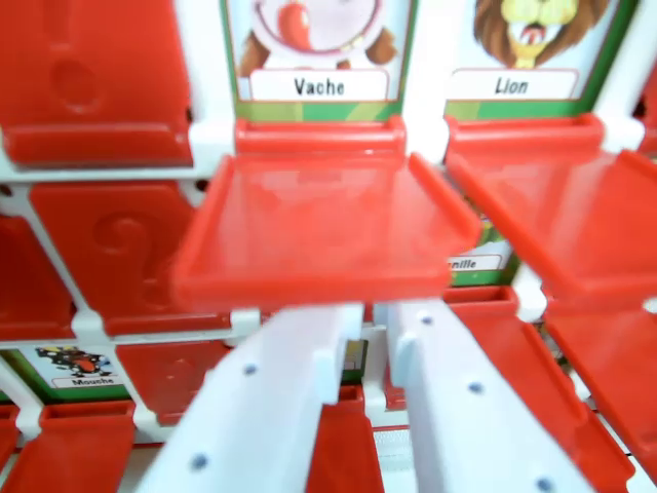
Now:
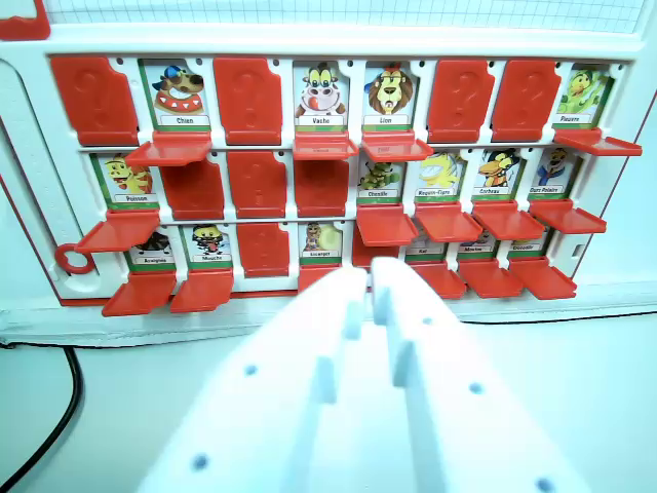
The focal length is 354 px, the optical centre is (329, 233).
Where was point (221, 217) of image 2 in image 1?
[69, 337]
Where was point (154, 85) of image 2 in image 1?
out of view
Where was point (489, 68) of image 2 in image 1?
out of view
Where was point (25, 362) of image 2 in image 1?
out of view
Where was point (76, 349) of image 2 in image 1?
out of view
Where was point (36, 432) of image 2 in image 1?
out of view
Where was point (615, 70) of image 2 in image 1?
out of view
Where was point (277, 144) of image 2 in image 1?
[182, 163]
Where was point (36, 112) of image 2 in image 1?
out of view
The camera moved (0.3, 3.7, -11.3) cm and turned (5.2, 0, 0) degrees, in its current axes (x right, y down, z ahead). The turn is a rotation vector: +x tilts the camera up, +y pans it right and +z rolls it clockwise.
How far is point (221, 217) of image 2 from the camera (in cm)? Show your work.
In image 1: (69, 337)
Lens distortion: small
Corrected for the turn = (69, 337) rotated by (-5.2, 0, 0) degrees = (61, 373)
Shift in x = 61 - 221 = -160 px
Pixels from centre = 61 - 329 = -268 px
Depth = (focal length * move right - pixels from centre * move ahead) / shift = (354 * 0.3 - (-268) * (-11.3)) / (-160) = (106.2 - 3028.4) / (-160) = -2922.2 / (-160) = 18.3 cm
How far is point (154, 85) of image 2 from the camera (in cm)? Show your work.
In image 1: out of view, so can't triangulate
Estimated depth ~ 15.6 cm
